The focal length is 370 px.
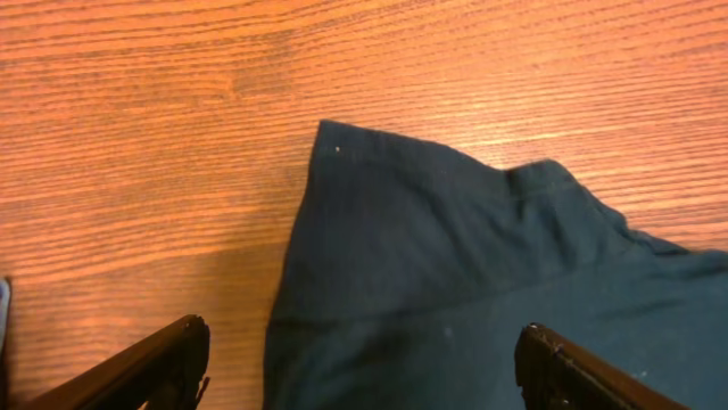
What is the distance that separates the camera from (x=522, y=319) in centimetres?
18.3

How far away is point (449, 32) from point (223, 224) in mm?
162

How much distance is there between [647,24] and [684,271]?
13.3cm

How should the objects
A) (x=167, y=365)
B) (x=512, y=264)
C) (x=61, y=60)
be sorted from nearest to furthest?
(x=167, y=365) < (x=512, y=264) < (x=61, y=60)

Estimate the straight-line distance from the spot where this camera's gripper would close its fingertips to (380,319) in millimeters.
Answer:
95

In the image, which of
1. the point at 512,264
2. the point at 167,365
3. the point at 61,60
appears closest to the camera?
the point at 167,365

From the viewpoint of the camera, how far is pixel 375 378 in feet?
0.599

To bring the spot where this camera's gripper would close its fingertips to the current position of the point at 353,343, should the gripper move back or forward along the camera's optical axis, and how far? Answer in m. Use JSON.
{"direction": "forward", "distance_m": 0.090}

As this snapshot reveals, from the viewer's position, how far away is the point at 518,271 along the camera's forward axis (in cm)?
18.6

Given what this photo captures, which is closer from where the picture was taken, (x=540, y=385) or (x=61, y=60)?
(x=540, y=385)

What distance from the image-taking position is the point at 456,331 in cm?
18.4

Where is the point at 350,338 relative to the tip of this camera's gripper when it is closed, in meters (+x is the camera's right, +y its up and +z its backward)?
(-0.007, -0.033, -0.091)

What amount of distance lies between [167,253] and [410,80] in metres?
0.160

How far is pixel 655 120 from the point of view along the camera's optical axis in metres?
0.193

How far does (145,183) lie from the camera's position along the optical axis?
0.201 m

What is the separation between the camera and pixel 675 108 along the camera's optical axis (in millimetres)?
193

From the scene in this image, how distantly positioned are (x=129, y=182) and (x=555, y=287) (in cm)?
23.2

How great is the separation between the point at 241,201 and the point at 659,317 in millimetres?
219

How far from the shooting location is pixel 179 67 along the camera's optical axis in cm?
20.9

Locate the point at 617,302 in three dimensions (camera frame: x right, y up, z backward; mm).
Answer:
(125, -48, -182)

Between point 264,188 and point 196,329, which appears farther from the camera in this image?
point 264,188

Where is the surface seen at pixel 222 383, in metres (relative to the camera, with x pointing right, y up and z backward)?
(-0.073, -0.089, -0.186)

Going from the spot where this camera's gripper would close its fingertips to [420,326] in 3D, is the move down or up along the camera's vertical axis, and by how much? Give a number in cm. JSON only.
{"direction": "down", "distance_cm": 2.6}

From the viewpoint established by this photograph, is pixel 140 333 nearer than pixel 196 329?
No

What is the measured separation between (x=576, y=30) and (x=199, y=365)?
0.771 ft

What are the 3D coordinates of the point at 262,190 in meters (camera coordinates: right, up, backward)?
(-0.055, 0.008, -0.197)

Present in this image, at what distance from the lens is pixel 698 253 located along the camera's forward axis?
0.183 metres
